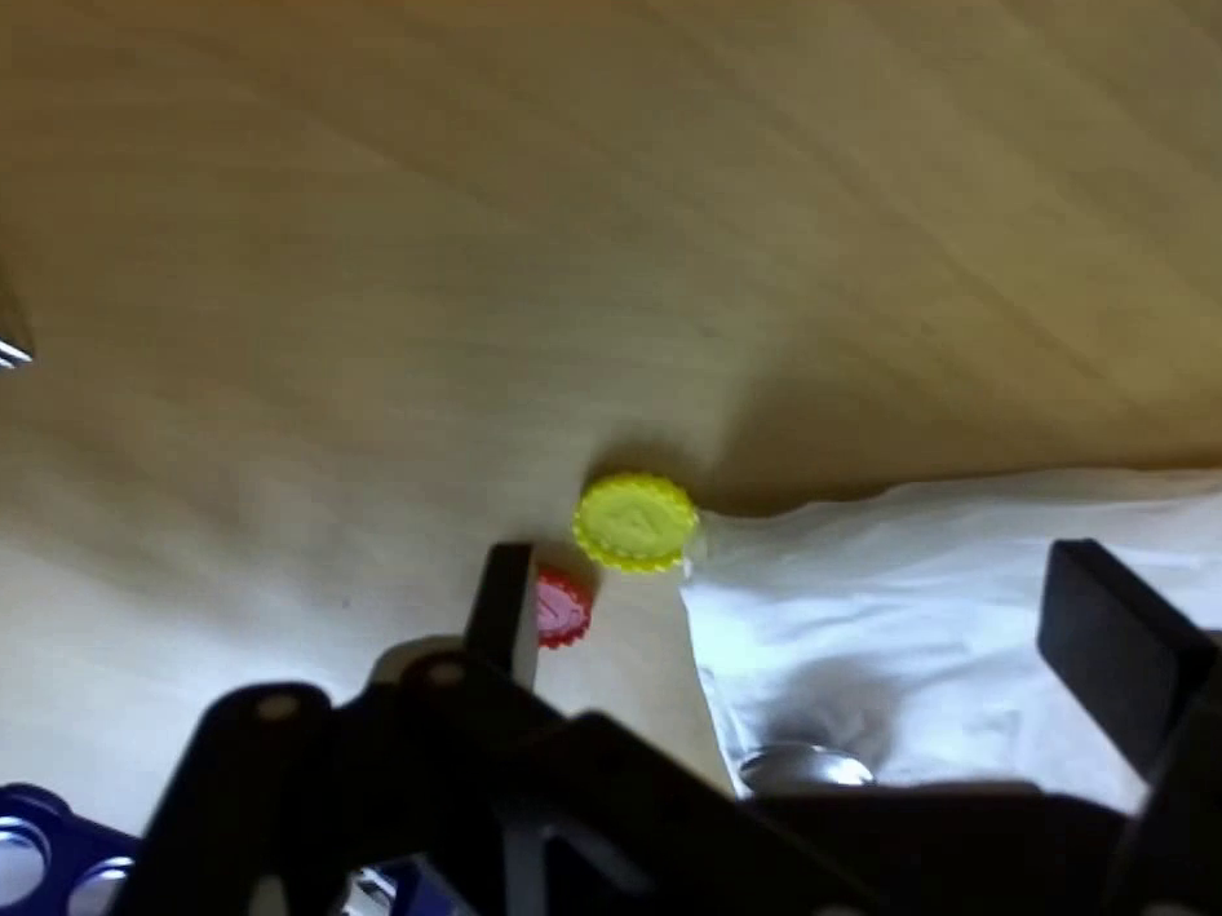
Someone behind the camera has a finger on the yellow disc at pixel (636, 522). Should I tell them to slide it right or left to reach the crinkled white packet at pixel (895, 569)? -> Right.
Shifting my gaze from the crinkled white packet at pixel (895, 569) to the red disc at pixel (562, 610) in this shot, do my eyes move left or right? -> Left.
